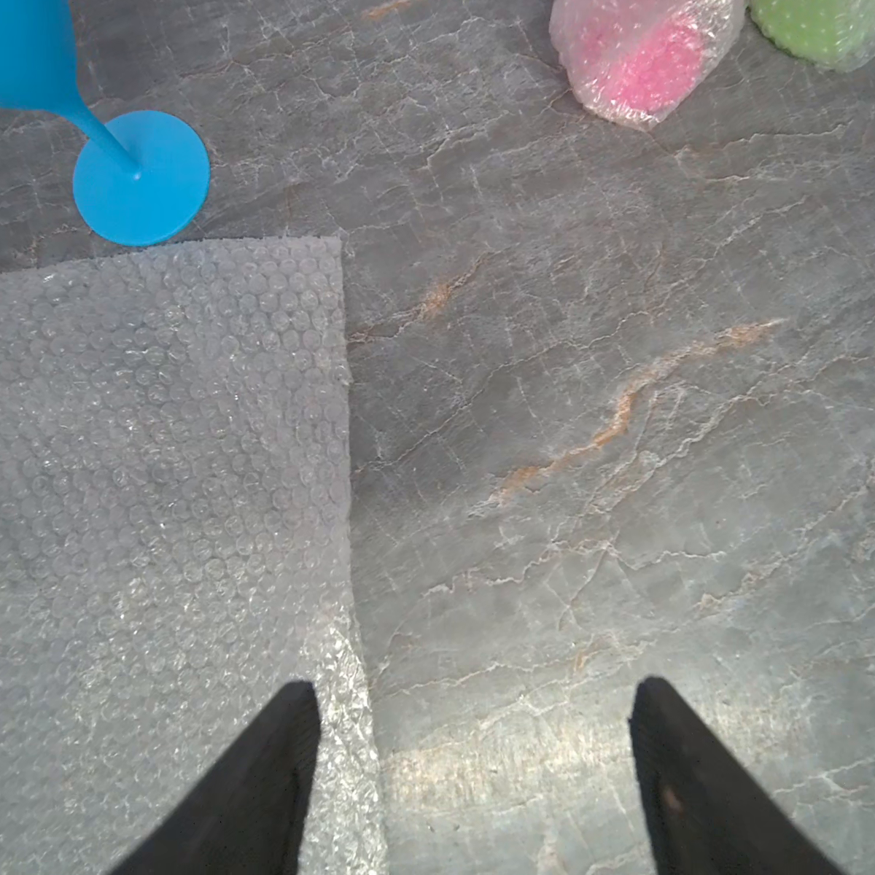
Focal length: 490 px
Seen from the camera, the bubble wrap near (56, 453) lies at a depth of 9.9 in.
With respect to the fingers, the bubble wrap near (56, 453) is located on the left.
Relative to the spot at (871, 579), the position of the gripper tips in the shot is lower.
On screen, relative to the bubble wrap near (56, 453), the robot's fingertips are lower.
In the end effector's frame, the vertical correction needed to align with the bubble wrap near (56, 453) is 1.4 in down.
